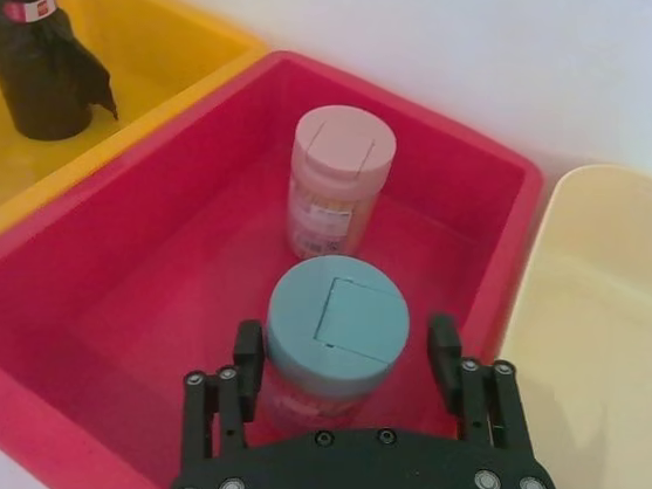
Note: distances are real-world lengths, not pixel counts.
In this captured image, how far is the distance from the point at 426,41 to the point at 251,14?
128mm

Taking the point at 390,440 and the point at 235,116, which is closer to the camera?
the point at 390,440

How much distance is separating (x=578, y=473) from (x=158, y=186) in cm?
25.5

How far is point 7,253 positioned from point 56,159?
0.15 m

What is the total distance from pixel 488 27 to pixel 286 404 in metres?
0.22

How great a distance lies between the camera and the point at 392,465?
0.339ft

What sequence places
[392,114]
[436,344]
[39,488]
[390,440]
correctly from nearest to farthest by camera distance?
[390,440] < [436,344] < [39,488] < [392,114]

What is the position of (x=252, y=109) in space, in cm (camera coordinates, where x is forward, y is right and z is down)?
(27.9, -4.5, -8.3)

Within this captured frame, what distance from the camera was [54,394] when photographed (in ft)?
0.69

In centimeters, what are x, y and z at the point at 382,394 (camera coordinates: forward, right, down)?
(23.4, 2.8, 7.6)

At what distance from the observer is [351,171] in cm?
21.2

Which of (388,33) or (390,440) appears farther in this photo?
(388,33)

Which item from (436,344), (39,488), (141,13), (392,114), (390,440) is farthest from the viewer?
(141,13)

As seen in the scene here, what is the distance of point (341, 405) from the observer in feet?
0.53

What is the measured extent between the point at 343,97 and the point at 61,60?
0.17 m

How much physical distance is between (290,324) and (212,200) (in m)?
0.15

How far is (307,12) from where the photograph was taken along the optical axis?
29.6cm

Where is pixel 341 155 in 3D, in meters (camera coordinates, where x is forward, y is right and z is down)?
(0.216, 0.007, -0.042)

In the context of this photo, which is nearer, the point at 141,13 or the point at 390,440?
the point at 390,440

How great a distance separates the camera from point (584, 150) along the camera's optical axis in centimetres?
26.7

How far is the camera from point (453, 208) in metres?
0.29

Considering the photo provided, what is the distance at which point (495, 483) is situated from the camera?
9.8 cm

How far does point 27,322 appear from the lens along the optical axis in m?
0.20
